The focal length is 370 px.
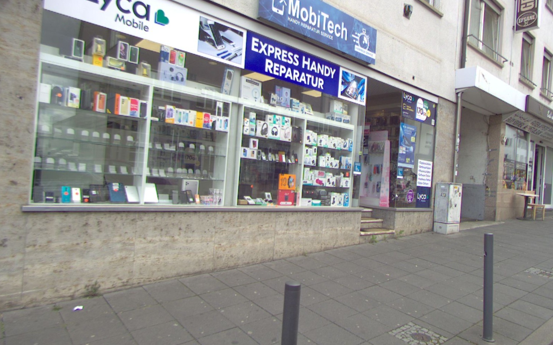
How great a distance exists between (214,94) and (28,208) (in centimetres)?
228

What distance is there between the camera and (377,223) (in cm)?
719

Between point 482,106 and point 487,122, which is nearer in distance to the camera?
point 482,106

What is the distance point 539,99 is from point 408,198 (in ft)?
19.6

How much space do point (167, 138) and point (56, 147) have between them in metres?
3.19

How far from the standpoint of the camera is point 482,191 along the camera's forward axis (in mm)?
10561

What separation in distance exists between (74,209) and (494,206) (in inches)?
414

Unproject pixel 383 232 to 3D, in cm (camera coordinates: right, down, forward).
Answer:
(202, 108, 683)

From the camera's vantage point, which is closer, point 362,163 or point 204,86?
point 204,86

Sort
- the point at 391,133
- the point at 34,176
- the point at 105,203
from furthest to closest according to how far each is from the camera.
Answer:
the point at 391,133, the point at 105,203, the point at 34,176

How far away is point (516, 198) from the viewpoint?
11.1 metres

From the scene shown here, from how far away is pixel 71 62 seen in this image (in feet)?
12.0

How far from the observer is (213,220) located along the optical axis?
460cm

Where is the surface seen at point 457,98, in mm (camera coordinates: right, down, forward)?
(4241, -1665, 8444)

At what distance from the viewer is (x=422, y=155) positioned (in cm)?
829

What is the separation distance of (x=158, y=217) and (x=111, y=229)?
507 mm

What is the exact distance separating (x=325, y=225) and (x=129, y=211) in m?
3.03

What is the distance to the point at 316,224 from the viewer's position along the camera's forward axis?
572 cm

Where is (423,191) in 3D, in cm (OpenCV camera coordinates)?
(316, 40, 777)

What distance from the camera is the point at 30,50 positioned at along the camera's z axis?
3405 mm

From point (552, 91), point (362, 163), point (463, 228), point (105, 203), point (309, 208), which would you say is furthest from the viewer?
point (552, 91)

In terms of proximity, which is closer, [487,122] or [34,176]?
[34,176]

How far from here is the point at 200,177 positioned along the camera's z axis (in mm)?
4679
